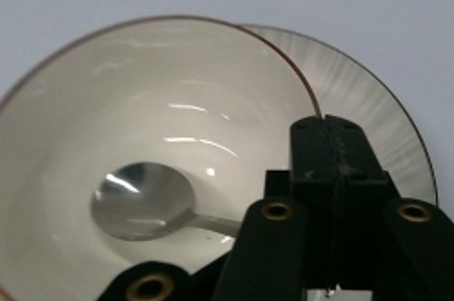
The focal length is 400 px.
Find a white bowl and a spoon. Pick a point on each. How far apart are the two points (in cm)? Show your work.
White bowl: at (171, 93), depth ~ 17.1 cm
Spoon: at (142, 203), depth ~ 16.8 cm
Difference across the image ~ 4.9 cm
Depth difference = 17.1 - 16.8 = 0.3 cm
Distance = sqrt(difference across the image**2 + depth difference**2) = sqrt(4.9**2 + 0.3**2) = 4.9 cm
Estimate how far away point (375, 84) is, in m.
0.201
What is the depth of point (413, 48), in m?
0.254
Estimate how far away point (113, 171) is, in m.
0.169
